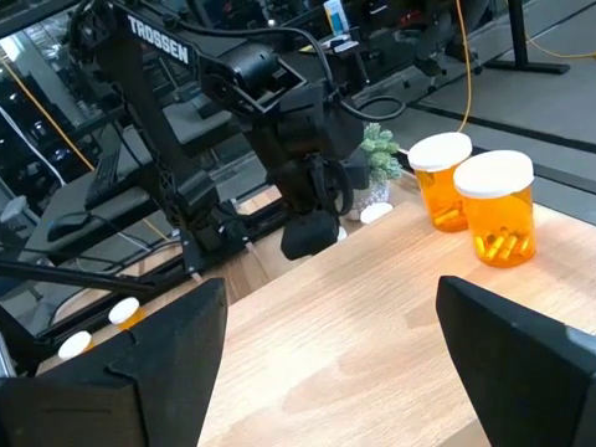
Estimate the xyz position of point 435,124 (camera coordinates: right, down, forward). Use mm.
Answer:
(962, -692, 2814)

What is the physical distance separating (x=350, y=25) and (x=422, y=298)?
8.495 ft

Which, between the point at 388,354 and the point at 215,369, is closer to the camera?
the point at 215,369

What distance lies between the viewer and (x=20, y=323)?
677 mm

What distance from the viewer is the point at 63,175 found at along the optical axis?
3542 millimetres

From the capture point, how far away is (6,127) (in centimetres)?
328.6

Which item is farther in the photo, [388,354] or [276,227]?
[276,227]

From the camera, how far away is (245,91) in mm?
417

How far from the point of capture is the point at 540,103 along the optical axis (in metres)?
2.462

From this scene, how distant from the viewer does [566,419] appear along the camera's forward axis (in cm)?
6.2

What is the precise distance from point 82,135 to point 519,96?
11.370ft

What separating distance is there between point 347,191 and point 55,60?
373.0cm

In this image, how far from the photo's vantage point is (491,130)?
243.7 centimetres

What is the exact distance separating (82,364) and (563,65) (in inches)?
134.05

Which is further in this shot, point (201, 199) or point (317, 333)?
point (201, 199)

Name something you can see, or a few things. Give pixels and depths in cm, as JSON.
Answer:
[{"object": "small translucent orange pill bottles", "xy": [496, 207], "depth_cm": 24.2}]

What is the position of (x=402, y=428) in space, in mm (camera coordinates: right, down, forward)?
(55, 108, 210)

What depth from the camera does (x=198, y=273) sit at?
69.9cm
